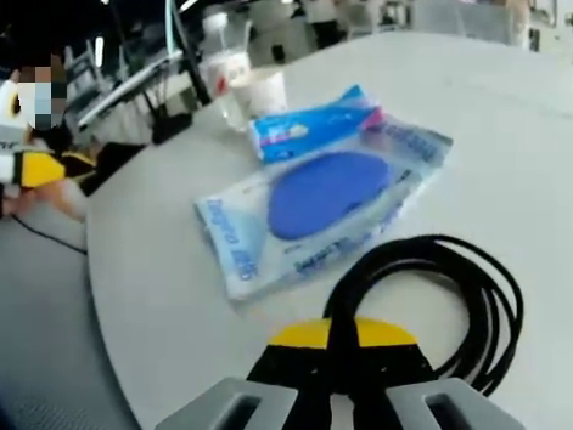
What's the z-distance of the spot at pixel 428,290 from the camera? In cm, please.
12.8

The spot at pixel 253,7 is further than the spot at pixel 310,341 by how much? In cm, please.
315.4

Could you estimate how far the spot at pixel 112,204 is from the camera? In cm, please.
34.8

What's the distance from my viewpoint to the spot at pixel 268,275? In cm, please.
17.0

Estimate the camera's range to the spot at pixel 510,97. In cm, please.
24.4

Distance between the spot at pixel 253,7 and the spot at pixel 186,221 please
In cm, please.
455.6

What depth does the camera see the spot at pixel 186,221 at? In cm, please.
24.8

